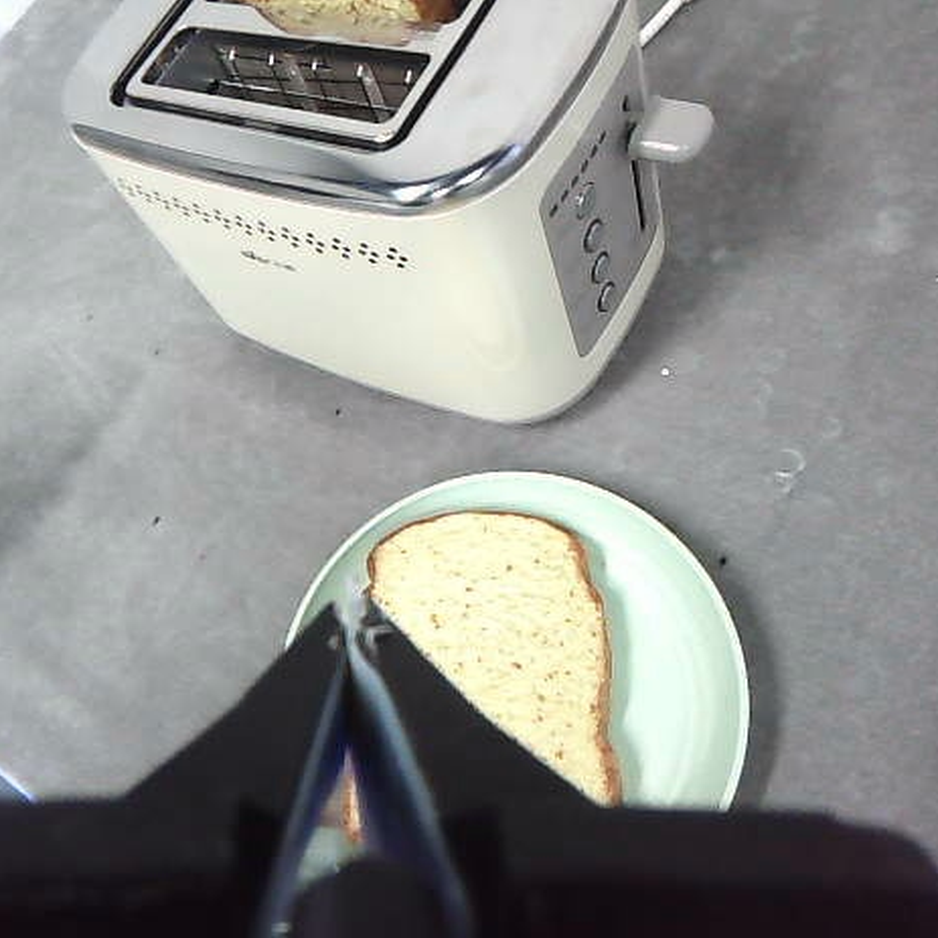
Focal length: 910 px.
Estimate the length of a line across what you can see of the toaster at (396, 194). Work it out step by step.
Real span ~ 25.3 cm
Opposite edges: (122, 194), (657, 194)
Span in the image = 657 - 122 = 535 px
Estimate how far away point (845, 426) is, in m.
0.413
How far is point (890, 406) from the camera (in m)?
0.409
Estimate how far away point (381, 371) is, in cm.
47.2
